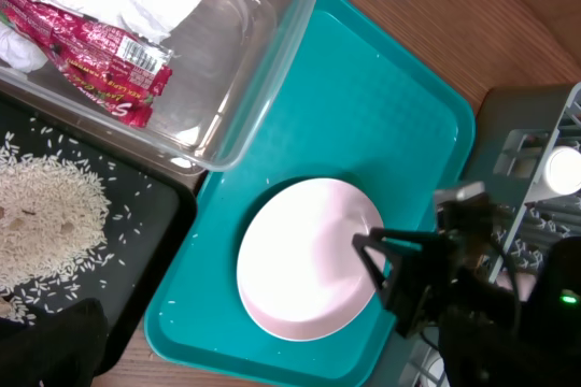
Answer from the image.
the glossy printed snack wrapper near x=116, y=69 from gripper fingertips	25.2 centimetres
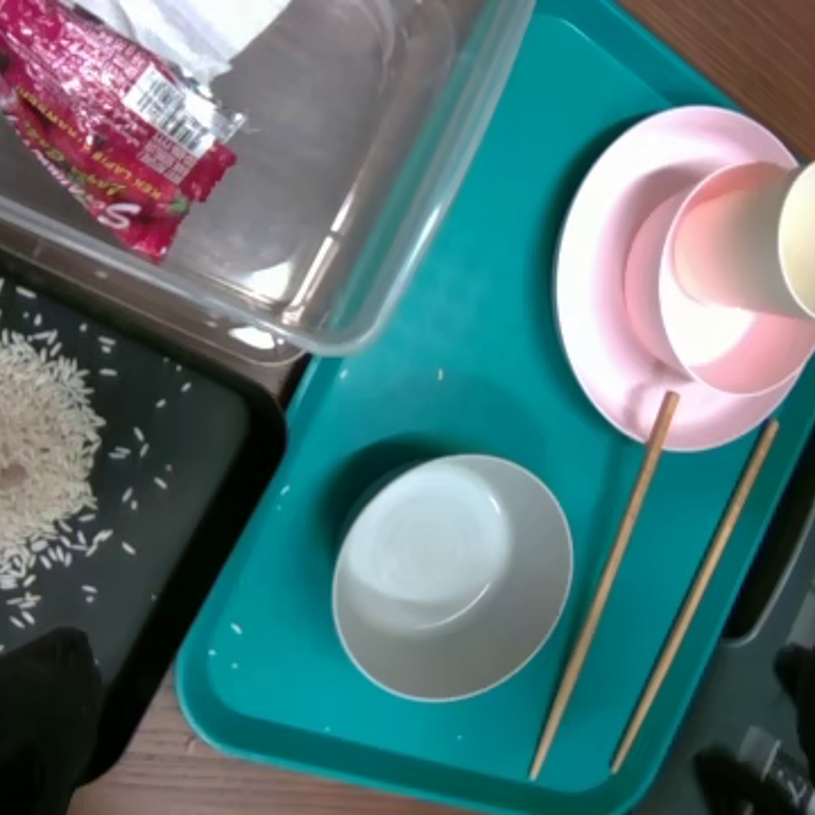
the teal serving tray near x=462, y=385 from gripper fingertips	28.8 centimetres
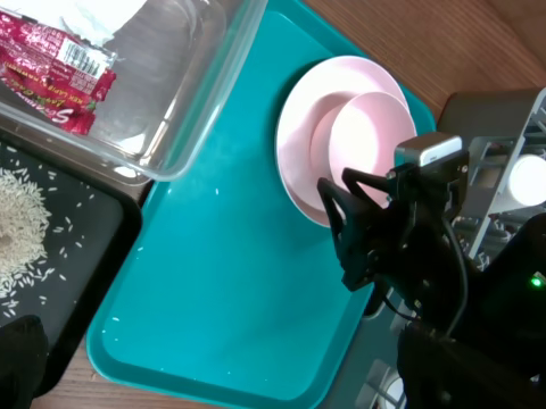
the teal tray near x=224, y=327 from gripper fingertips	32.0 centimetres
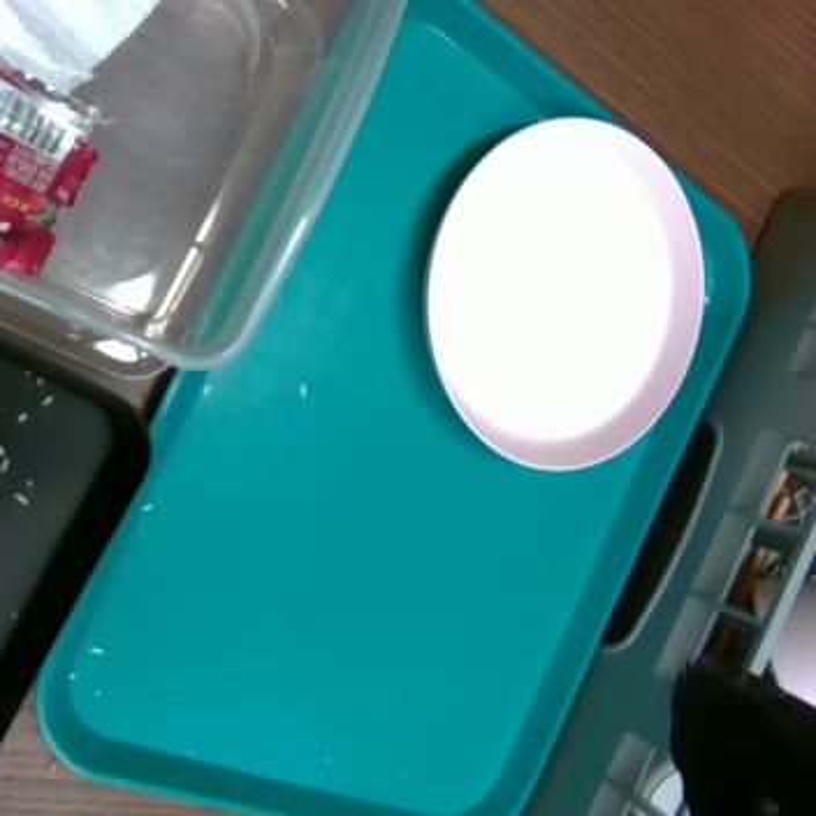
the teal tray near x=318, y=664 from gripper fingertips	31.9 centimetres
